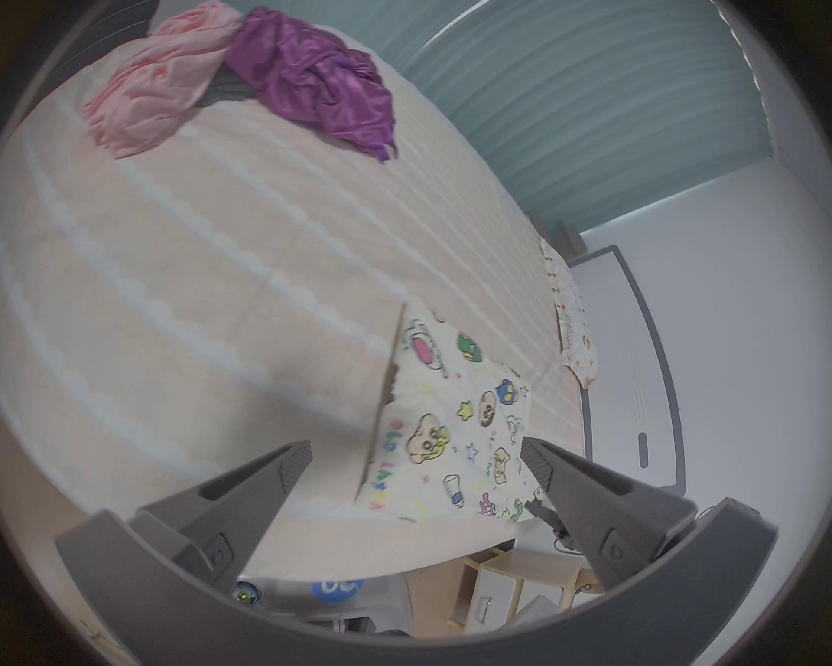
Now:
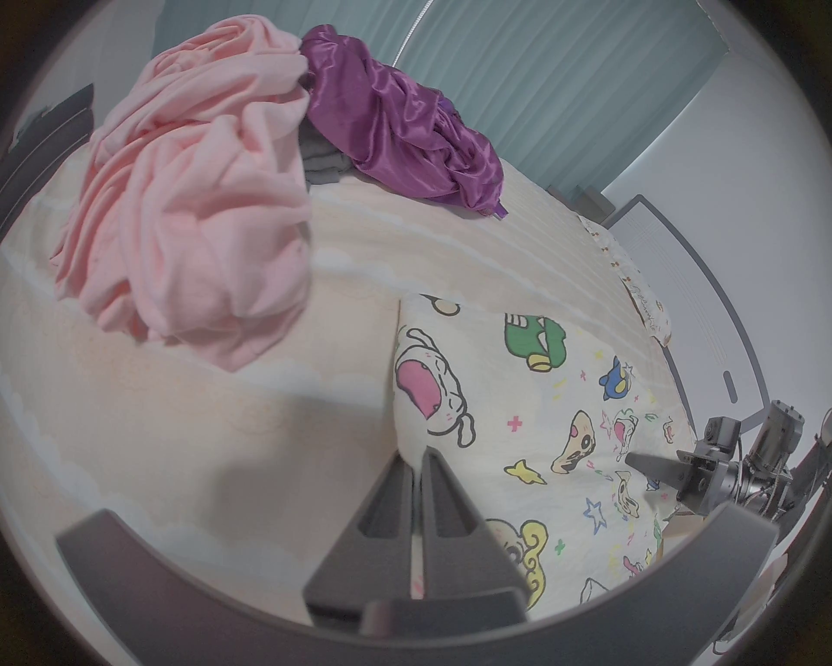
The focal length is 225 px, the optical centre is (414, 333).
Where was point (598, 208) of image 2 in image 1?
[570, 245]
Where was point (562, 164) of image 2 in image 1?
[551, 193]
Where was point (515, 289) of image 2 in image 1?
[321, 190]
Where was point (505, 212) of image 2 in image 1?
[386, 157]
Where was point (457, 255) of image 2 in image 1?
[280, 152]
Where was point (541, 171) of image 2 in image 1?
[528, 192]
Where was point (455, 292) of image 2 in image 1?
[247, 165]
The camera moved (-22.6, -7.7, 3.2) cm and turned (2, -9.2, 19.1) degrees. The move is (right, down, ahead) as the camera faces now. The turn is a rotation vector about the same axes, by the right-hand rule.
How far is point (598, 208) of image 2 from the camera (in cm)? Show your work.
Same point in image 1: (570, 245)
Lens distortion: too large to triangulate
Estimated depth ≈ 116.9 cm
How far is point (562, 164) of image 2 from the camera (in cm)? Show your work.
Same point in image 1: (551, 193)
Lens distortion: too large to triangulate
Estimated depth ≈ 113.8 cm
